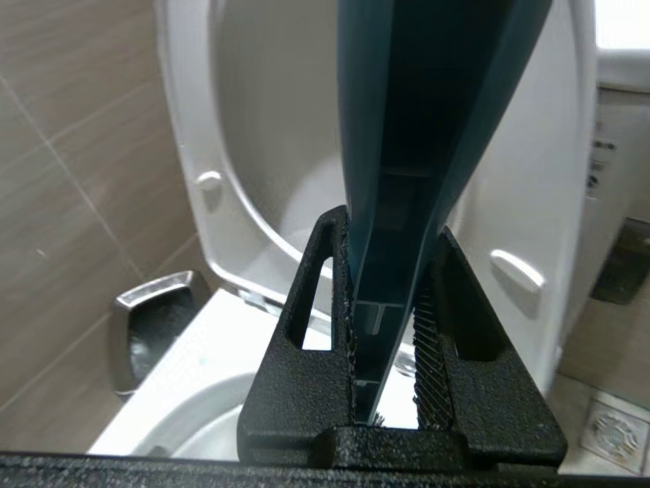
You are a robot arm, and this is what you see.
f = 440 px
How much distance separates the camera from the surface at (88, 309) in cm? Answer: 77.3
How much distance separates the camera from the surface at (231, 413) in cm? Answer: 54.1
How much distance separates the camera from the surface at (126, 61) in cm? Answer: 70.7
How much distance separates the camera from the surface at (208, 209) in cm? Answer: 48.8
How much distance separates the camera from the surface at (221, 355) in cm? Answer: 51.4
